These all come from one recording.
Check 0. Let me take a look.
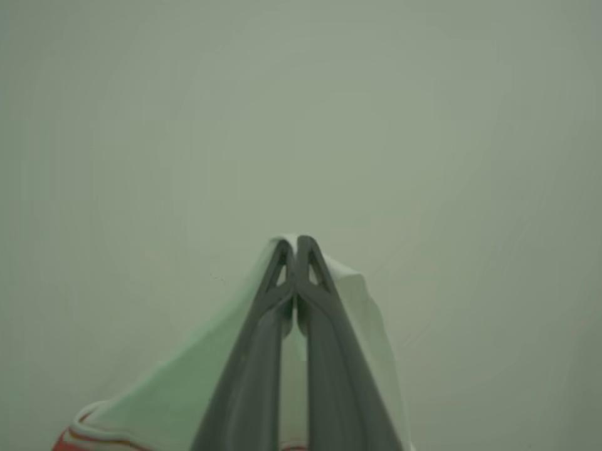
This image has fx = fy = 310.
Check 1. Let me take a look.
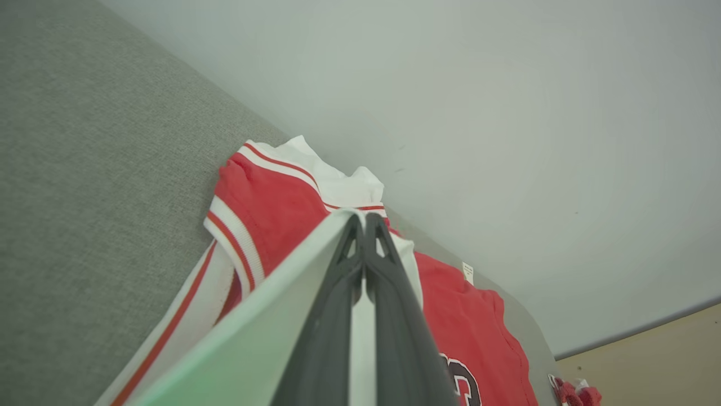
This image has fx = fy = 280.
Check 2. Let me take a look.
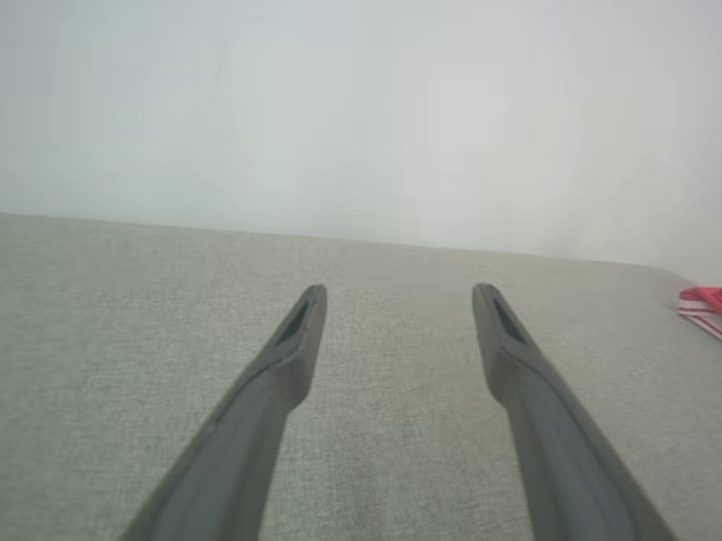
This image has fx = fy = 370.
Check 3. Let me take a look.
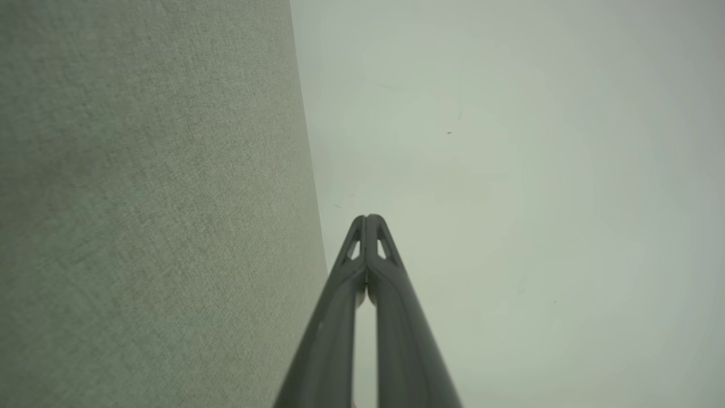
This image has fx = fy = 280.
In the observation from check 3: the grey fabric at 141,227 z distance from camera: 14.7 centimetres.
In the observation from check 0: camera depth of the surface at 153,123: 33.1 centimetres.
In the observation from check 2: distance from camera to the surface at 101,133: 43.6 centimetres.
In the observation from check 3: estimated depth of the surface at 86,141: 11.9 centimetres.
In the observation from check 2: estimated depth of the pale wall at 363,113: 47.9 centimetres.
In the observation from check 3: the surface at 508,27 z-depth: 41.6 centimetres.
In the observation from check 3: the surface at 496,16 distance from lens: 41.6 centimetres.
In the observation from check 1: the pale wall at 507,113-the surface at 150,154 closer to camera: The surface at 150,154.
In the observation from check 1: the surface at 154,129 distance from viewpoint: 17.4 centimetres.
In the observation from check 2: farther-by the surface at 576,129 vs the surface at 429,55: 8.2 centimetres.
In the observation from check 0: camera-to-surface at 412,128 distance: 48.1 centimetres.
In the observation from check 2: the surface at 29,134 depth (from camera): 42.3 centimetres.
